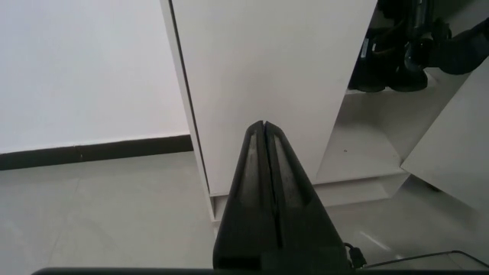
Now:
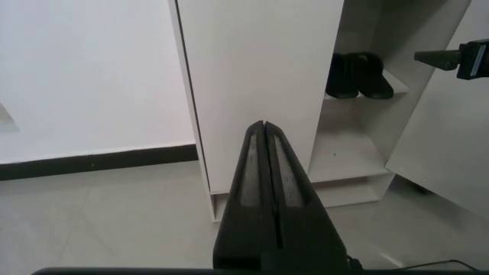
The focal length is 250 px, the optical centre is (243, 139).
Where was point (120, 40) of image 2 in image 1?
[102, 17]
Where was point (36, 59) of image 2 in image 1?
[2, 39]
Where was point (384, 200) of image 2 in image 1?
[395, 198]
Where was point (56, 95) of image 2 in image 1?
[33, 81]
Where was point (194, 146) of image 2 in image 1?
[190, 137]
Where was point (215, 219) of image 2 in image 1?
[215, 219]
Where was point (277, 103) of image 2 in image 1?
[289, 102]
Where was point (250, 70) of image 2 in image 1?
[258, 65]
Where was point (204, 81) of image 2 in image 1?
[201, 77]
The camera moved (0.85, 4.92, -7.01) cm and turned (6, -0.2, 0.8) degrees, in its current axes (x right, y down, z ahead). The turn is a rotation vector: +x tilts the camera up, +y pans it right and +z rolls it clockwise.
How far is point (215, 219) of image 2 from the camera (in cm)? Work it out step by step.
In image 1: (215, 219)
Lens distortion: small
Without the rotation = (215, 219) rotated by (-6, 0.2, -0.8) degrees = (216, 249)
Parallax in y = 249 - 219 = 30 px
Pixels from centre = 249 - 139 = 110 px
Depth = (focal length * move down - pixels from centre * move ahead) / parallax = (250 * 4.92 - 110 * (-7.01)) / 30 = (1230 - (-771.1)) / 30 = 2001.1 / 30 = 66.7 cm
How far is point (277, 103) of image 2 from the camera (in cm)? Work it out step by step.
In image 1: (289, 102)
Lens distortion: small
Without the rotation = (289, 102) rotated by (-6, 0.2, -0.8) degrees = (289, 128)
Parallax in y = 128 - 103 = 25 px
Pixels from centre = 128 - 139 = -11 px
Depth = (focal length * move down - pixels from centre * move ahead) / parallax = (250 * 4.92 - (-11) * (-7.01)) / 25 = (1230 - 77.11) / 25 = 1152.89 / 25 = 46.1 cm
